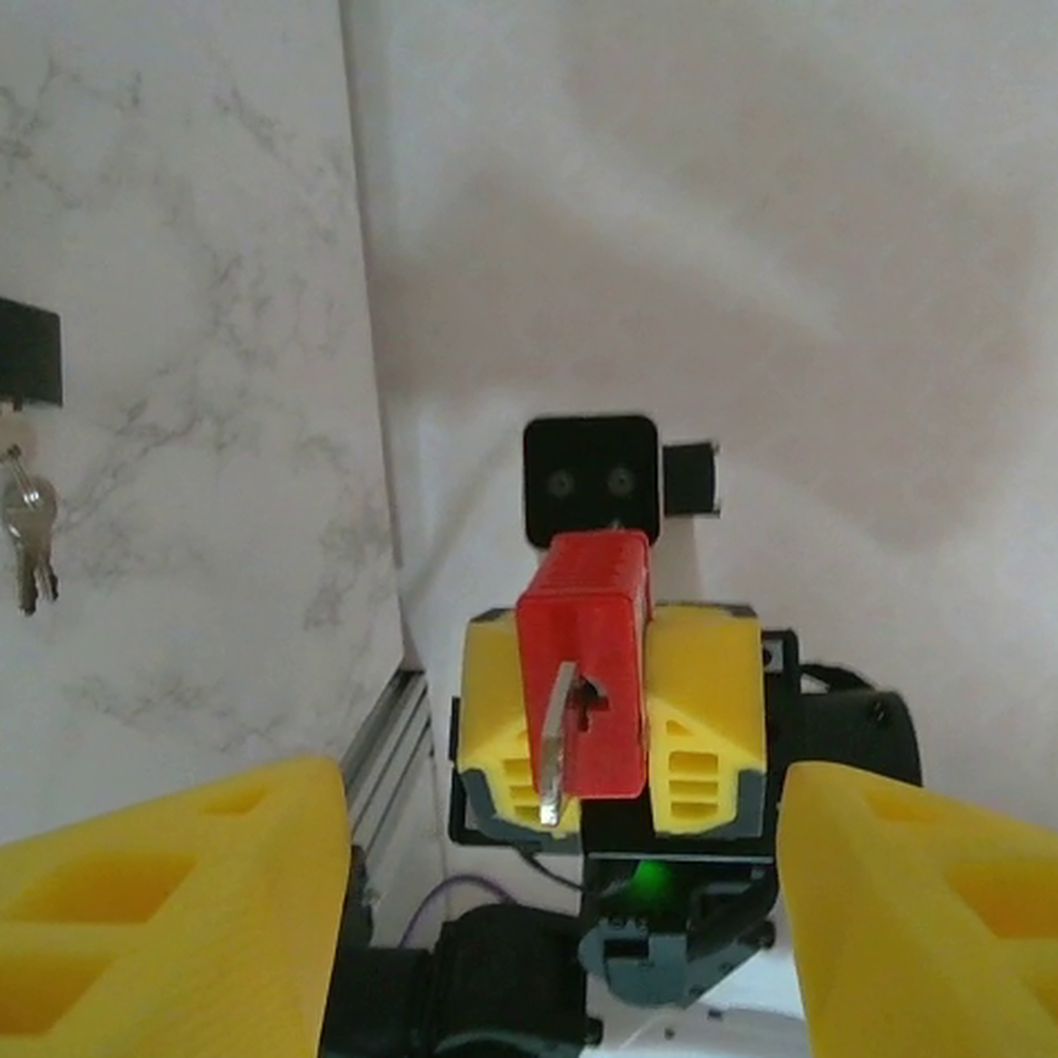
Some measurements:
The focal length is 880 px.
Along its longest axis, the red padlock at <593, 660> measures 5 centimeters.
The red padlock at <593, 660> has a width of 2 centimeters.
The distance separating the red padlock at <593, 660> and the small black padlock at <5, 347> is roughly 20 centimeters.
Between the small black padlock at <5, 347> and the red padlock at <593, 660>, the one closer to the camera is the red padlock.
